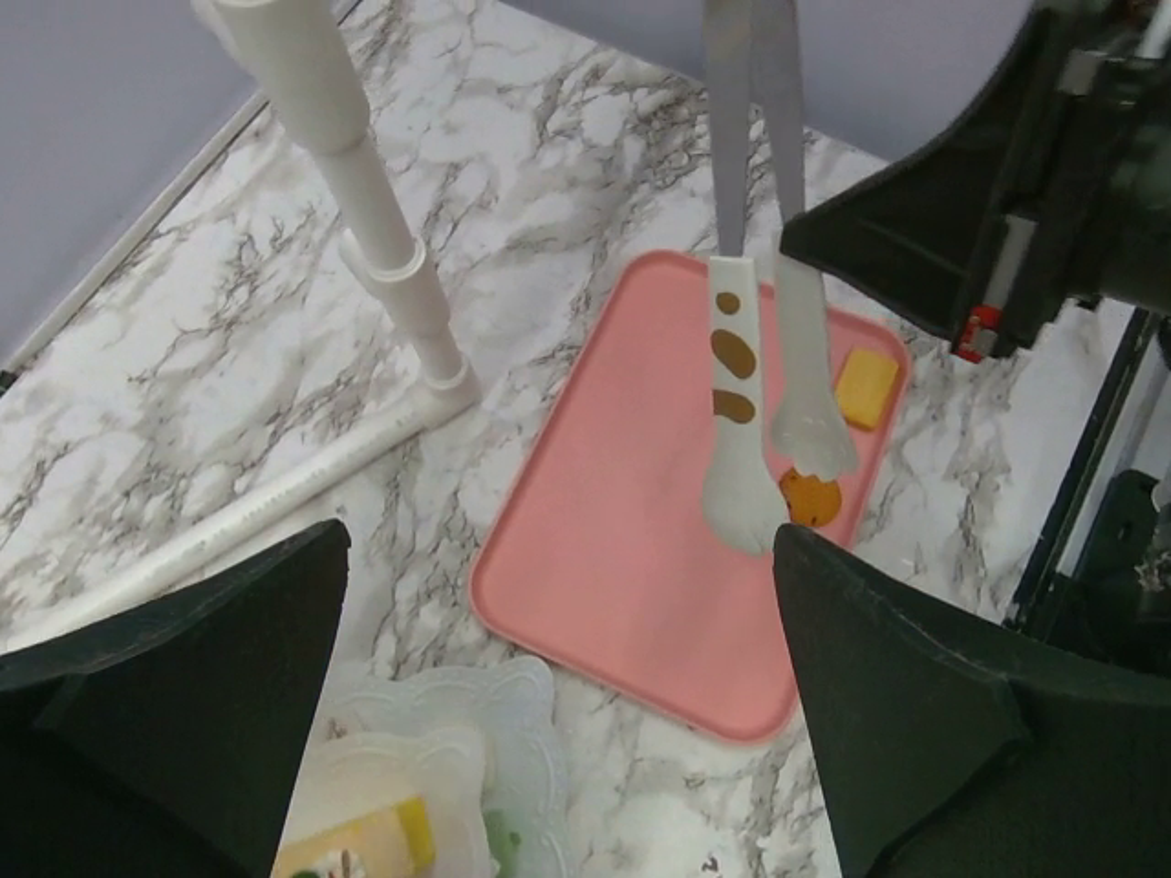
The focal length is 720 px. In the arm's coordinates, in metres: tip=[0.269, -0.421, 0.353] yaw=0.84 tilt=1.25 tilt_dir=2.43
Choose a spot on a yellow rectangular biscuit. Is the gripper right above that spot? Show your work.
Yellow rectangular biscuit: pixel (868, 375)
Where the gripper would land: (601, 670)
Error right in the picture: about 0.190 m
Error up in the picture: about 0.197 m
Picture right, in the arm's axes = (cos(yaw), sin(yaw)) = (cos(0.84), sin(0.84)) = (0.667, 0.745)
Picture up, in the arm's axes = (-sin(yaw), cos(yaw)) = (-0.745, 0.667)
Move = error right * picture right + error up * picture up = 0.190 * (0.667, 0.745) + 0.197 * (-0.745, 0.667) = (-0.020, 0.273) m
Goal = tip + move = (0.269, -0.421) + (-0.020, 0.273) = (0.249, -0.148) m
Distance to move = sqrt((-0.020)^2 + 0.273^2) = 0.274 m
Lined up (within 0.02 m)? 0.274 >= 0.02, so no
